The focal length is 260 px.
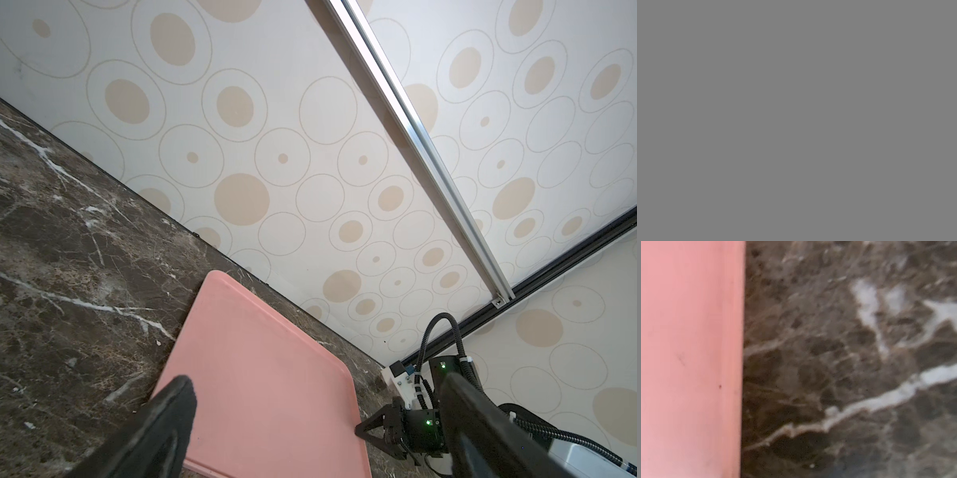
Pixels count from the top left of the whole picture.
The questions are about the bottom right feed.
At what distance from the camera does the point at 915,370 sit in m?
0.10

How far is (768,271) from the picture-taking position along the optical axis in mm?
97

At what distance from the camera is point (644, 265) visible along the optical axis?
91 millimetres

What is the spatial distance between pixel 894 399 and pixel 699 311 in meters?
0.08

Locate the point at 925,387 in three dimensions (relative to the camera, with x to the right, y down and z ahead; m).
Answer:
(0.042, 0.009, 0.105)

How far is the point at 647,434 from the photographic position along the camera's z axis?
0.10m

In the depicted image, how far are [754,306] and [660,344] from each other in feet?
0.13

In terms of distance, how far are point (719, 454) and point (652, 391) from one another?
1.46 inches

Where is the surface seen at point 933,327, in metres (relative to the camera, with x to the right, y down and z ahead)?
(0.043, -0.010, 0.103)

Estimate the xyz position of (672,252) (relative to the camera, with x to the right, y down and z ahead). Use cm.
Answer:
(-4.9, -4.0, 9.3)

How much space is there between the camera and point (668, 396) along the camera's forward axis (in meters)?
0.10

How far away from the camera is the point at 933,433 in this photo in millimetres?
107

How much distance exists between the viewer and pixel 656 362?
0.10 metres

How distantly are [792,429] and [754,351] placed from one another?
3.2 centimetres

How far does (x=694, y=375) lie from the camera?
3.89 inches

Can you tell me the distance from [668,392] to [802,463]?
0.06m

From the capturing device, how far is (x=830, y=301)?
0.10 meters

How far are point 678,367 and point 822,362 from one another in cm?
5.7
